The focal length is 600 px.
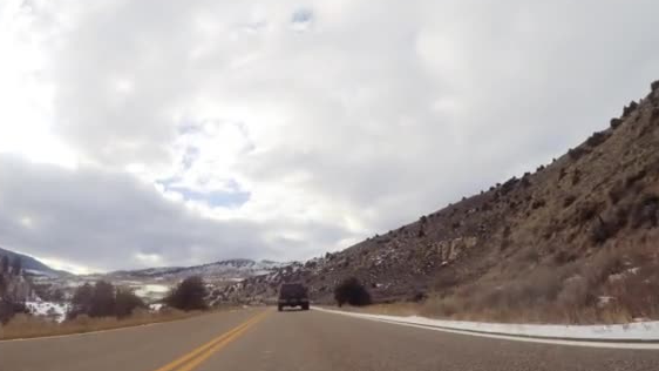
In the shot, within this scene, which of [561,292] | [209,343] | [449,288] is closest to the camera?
[209,343]

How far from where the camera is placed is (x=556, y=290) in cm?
1774

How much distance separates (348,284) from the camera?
6075cm

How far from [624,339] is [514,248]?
3372 cm

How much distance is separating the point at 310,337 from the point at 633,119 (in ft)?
104

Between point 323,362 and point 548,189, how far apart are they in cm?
4044

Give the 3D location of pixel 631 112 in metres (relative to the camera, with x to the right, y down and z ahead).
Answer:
(21.18, -5.14, 42.41)

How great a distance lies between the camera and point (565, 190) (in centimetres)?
4009

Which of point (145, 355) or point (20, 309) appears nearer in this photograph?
point (145, 355)

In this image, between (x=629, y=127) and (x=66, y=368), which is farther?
(x=629, y=127)

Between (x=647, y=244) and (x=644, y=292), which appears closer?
(x=644, y=292)

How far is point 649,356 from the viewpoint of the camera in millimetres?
6289

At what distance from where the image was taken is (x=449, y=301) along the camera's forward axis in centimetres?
2542

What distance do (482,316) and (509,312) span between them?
1.58 m

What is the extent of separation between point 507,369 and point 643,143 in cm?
3086

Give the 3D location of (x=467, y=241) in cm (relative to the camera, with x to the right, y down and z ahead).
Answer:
(1289, 522, 5641)

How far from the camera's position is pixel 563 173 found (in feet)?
146

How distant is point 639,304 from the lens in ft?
34.7

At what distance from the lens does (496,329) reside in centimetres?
1345

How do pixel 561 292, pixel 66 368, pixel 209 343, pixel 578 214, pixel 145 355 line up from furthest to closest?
pixel 578 214
pixel 561 292
pixel 209 343
pixel 145 355
pixel 66 368

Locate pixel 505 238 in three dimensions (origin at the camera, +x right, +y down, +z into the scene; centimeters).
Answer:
(1306, 395, 4463)

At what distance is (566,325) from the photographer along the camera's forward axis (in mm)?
11240

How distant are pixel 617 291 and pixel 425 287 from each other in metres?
41.8
